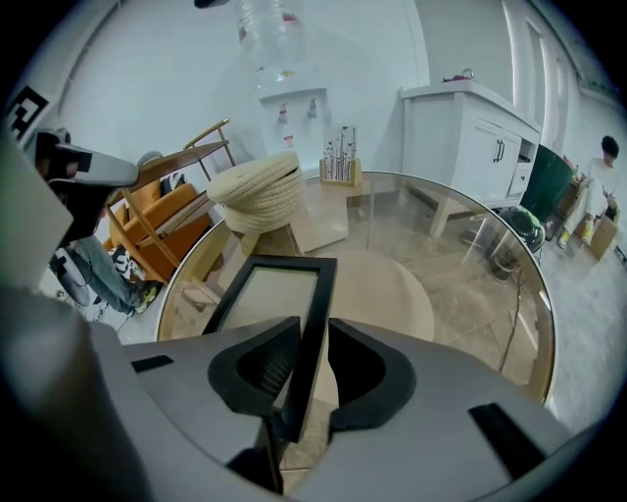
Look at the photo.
Distance of the point at (195, 198) from the lens?
=> 74.2 cm.
Distance of the point at (337, 129) from the lens?
=> 28.9 cm.
Distance of the point at (185, 254) from the lens?
=> 86.0 cm.
Distance of the point at (182, 263) from the lens?
=> 22.5 cm.
Distance of the point at (336, 109) from the lens?
=> 68.6 cm.
Distance of the point at (439, 188) from the lens?
=> 27.6 cm.
Depth reading at the point at (412, 129)?
=> 66.1 cm.
